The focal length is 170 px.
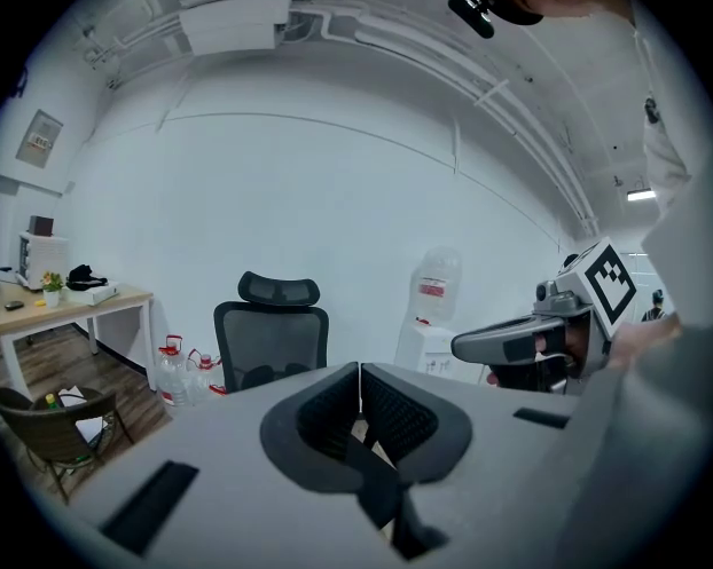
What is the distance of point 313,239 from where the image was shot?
0.991 m

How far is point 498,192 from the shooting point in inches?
52.52

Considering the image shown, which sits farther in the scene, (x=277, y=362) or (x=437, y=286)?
(x=437, y=286)

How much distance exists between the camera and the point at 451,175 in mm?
1186

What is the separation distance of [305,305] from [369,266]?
1.625 feet

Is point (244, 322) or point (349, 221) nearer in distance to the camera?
point (244, 322)

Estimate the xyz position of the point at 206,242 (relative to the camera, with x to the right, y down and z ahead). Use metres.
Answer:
(-0.908, -0.255, 0.838)

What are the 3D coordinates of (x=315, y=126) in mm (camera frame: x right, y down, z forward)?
(-279, -1097, 926)

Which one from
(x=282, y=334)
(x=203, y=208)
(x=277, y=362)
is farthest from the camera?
(x=203, y=208)

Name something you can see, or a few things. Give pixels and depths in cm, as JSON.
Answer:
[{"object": "chair", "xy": [269, 333], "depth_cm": 69.9}]

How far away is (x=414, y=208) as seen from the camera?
1124 mm

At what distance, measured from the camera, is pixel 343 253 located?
103.7 centimetres

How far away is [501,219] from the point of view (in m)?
1.358

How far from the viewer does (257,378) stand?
567 mm

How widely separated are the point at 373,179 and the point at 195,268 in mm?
1275

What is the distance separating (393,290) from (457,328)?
2.261 ft

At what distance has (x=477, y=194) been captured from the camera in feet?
4.142

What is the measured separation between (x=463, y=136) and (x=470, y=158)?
0.255 metres
